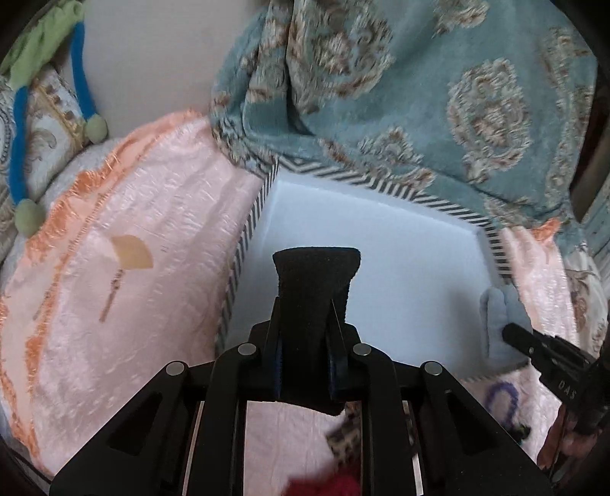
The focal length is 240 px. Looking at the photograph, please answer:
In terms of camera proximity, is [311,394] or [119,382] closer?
[311,394]

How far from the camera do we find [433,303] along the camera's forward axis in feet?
0.716

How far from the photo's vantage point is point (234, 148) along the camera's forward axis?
0.977 ft

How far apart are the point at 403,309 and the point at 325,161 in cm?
22.8

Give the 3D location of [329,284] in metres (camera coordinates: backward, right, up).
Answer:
(-0.118, 0.014, -0.017)

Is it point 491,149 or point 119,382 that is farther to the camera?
point 491,149

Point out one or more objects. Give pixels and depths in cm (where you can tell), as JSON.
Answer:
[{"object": "purple bead bracelet", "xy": [503, 400]}, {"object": "black fabric band", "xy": [314, 282]}, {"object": "pink satin quilt", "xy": [133, 286], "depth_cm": 18.8}, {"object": "teal patterned blanket", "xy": [419, 95], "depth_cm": 27.1}]

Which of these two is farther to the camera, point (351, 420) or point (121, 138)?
point (121, 138)

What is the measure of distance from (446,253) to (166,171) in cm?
38.5

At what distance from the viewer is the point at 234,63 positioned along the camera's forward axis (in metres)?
0.249

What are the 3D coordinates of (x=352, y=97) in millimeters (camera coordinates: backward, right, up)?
(-294, 75, 230)

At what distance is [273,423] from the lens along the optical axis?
13.9cm

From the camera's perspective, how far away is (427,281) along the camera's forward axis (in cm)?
23.3

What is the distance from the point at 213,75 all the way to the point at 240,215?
304mm

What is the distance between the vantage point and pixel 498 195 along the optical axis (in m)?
0.335

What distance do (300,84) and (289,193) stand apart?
0.527 feet

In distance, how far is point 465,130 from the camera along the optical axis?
0.285m

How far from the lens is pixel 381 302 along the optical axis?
0.694 ft
